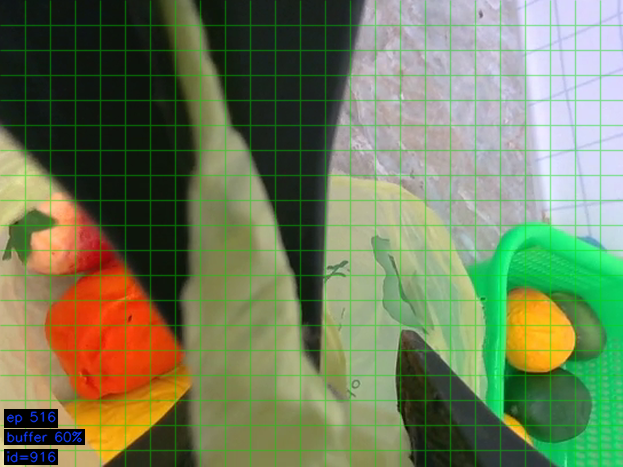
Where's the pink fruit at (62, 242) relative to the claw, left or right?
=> Left
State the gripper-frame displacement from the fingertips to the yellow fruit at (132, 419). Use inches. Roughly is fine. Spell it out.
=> Four inches left, six inches down and four inches forward
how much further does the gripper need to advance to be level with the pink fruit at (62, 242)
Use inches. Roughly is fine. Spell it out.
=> Five inches
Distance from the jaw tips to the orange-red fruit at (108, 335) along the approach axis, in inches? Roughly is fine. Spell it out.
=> Four inches
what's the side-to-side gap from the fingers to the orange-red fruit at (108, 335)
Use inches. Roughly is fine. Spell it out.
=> Four inches left
